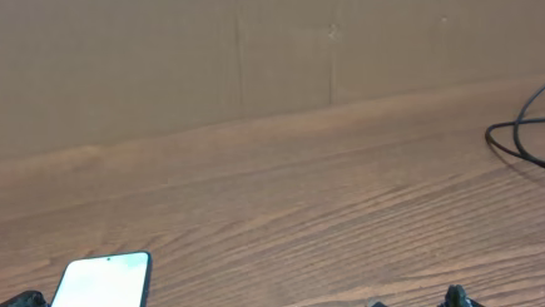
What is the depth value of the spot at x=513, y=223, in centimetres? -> Estimated at 38.9 cm.
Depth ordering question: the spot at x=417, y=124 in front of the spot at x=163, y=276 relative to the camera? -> no
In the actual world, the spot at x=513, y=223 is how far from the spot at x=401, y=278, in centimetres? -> Estimated: 13.8 cm.
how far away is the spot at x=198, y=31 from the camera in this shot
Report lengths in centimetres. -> Maybe 57.5 cm.
